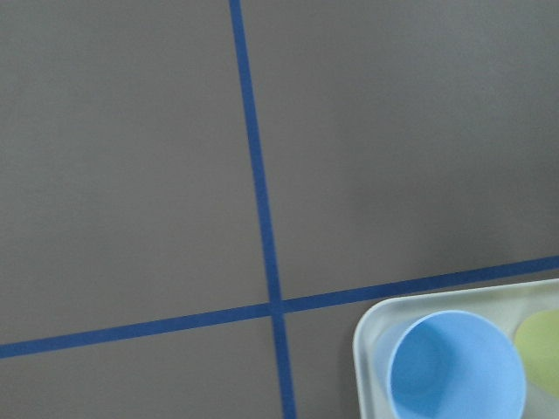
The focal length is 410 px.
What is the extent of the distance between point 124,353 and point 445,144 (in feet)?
1.004

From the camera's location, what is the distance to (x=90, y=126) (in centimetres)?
34.2

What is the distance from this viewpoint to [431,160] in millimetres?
339

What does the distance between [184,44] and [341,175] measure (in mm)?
181

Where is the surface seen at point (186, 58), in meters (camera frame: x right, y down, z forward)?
(-0.082, -0.135, 0.356)

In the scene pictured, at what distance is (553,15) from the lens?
1.216 feet

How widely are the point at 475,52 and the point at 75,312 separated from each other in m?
0.400

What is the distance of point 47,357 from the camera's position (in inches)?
11.91

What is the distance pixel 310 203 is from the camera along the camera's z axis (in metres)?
0.330

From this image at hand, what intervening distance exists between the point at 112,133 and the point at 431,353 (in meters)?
0.309

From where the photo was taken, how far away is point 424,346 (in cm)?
30.3

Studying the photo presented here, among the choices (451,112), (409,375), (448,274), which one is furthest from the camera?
(451,112)

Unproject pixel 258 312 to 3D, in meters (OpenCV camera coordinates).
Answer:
(-0.017, 0.077, 0.311)

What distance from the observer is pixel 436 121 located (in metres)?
0.346

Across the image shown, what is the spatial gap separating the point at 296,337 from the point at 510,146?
0.784 ft

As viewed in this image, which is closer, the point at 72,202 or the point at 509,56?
the point at 72,202

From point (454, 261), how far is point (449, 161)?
0.083m

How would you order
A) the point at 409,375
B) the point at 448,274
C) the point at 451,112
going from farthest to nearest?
the point at 451,112 → the point at 448,274 → the point at 409,375

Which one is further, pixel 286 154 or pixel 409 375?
pixel 286 154

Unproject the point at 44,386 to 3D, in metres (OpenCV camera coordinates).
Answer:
(-0.173, 0.129, 0.298)

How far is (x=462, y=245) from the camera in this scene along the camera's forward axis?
324 mm

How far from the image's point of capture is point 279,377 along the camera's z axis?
0.987 ft
